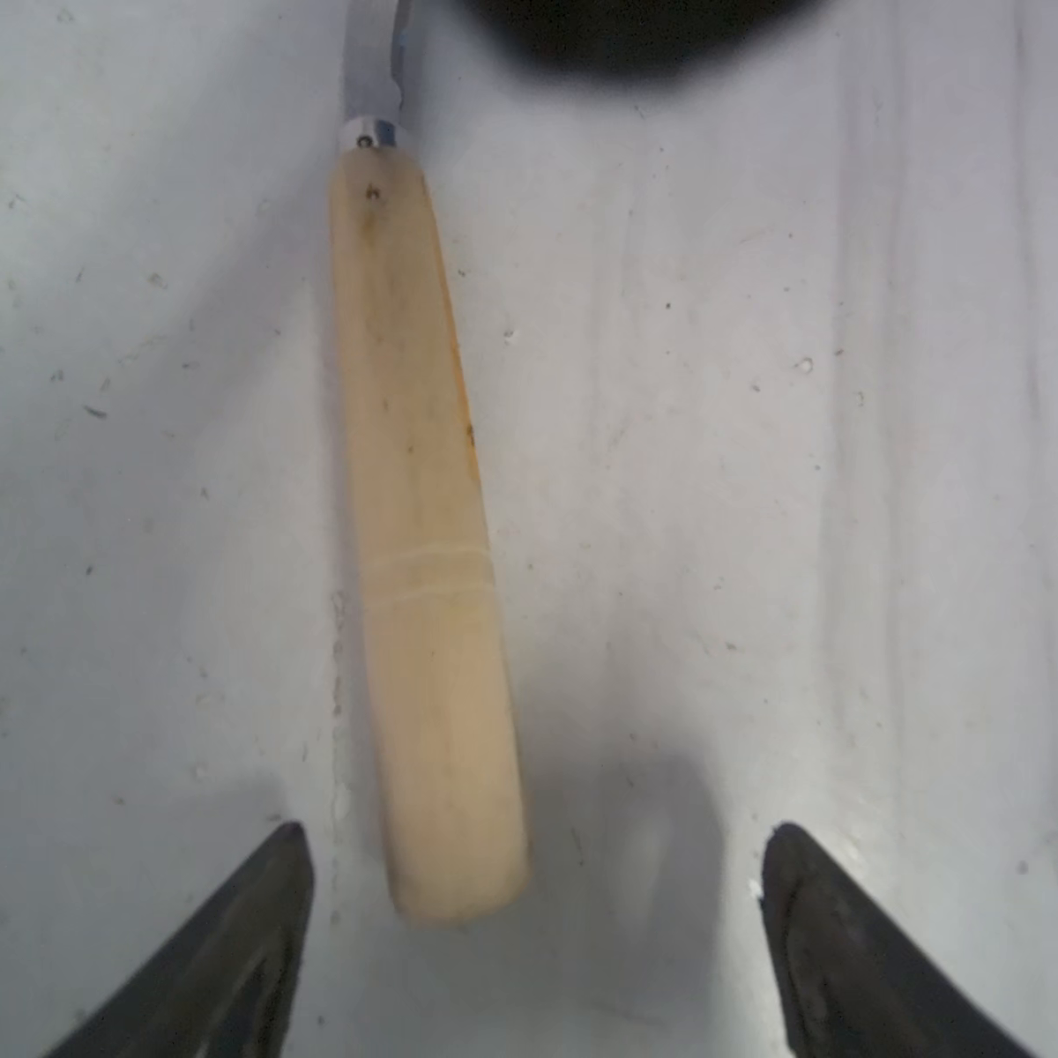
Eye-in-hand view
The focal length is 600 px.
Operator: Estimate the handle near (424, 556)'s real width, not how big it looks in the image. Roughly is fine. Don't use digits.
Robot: two centimetres
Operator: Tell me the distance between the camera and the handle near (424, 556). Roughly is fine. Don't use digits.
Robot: ten centimetres
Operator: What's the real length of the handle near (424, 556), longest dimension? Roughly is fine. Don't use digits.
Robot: thirteen centimetres
